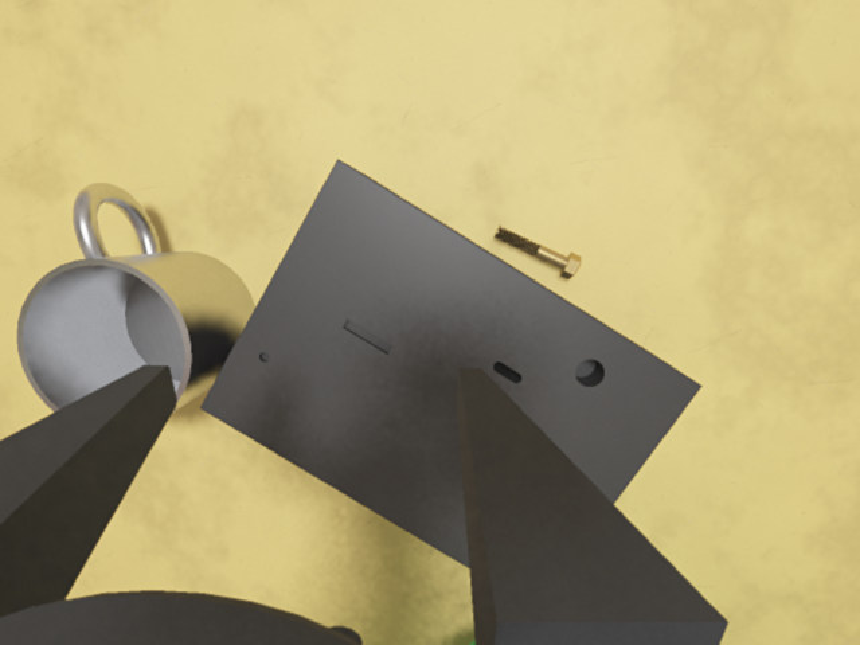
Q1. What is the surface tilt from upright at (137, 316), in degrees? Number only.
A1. 90

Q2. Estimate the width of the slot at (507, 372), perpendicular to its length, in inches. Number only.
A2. 0.2

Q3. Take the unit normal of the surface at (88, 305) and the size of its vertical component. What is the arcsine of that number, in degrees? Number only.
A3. 0

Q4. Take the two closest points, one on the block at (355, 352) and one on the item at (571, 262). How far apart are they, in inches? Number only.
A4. 0.3

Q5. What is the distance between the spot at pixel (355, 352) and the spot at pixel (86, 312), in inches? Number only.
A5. 5.9

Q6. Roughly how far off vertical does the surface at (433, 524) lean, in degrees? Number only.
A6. 90

